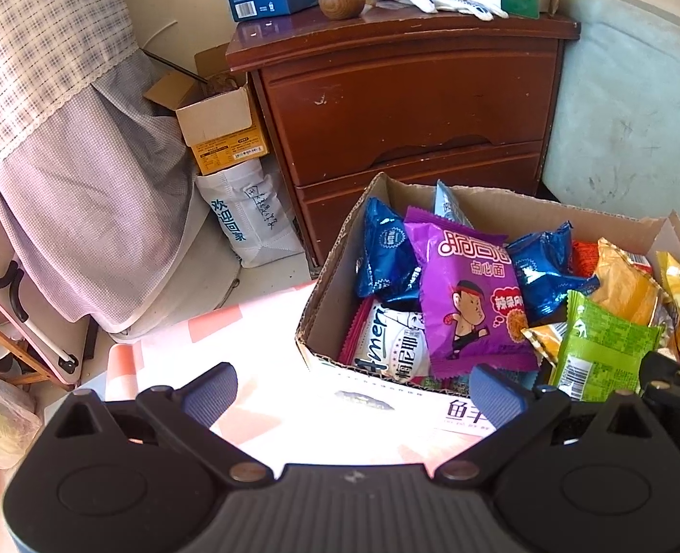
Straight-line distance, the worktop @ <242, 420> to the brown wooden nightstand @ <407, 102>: 41 centimetres.
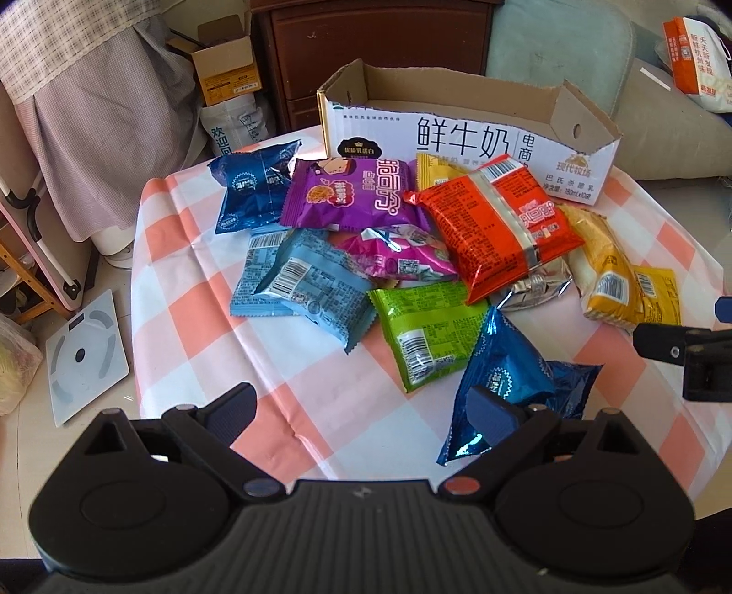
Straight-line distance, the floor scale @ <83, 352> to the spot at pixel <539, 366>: 82 centimetres.
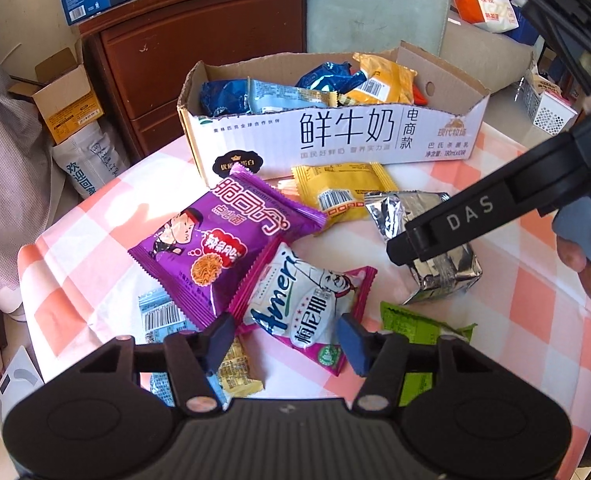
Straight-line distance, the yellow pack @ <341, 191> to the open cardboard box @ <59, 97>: 57 centimetres.
